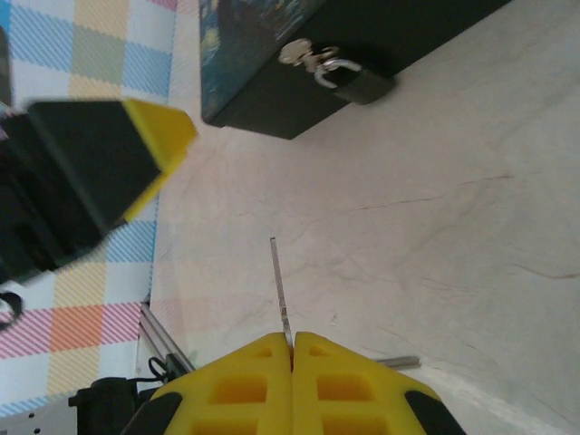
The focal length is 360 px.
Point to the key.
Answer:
(279, 290)

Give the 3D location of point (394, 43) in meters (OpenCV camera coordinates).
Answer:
(0.064, -0.103, 0.208)

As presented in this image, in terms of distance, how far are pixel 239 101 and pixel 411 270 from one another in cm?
16.3

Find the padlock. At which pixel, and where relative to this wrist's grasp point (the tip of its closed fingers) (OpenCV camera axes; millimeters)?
[353,80], offset (42, -123, 131)

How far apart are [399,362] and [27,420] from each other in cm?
40.0

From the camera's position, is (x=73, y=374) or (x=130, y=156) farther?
(x=73, y=374)

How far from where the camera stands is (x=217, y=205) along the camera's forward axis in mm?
467

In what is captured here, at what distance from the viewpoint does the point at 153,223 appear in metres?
0.758

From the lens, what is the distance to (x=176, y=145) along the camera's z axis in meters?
0.163

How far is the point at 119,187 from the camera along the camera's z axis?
5.80 inches

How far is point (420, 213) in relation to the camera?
220mm

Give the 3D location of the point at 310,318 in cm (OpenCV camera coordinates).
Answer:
(2.1, 8.4, 30.1)

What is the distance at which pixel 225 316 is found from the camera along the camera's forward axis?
432 millimetres

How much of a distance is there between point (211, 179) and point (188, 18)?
1.063 ft

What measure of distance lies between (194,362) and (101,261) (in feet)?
1.100

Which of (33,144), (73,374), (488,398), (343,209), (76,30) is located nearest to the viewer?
(33,144)

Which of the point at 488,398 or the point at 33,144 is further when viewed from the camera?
the point at 488,398

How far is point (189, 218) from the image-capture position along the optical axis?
54.8cm

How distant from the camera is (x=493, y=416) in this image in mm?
180
